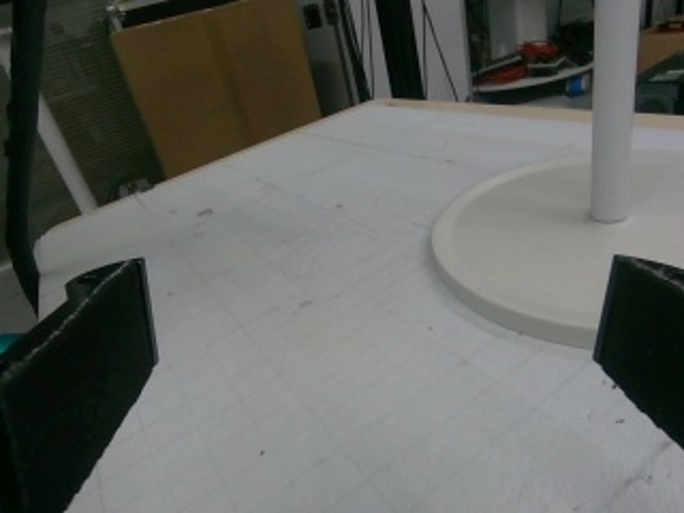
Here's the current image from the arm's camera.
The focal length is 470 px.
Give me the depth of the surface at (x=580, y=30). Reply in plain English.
That's 2.99 m.
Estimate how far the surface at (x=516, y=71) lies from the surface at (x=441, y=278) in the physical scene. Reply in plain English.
3.01 m
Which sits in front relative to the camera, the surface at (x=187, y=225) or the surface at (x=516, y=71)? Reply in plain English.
The surface at (x=187, y=225) is nearer the lens.
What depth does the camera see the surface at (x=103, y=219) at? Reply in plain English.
It's roughly 0.56 m from the lens.
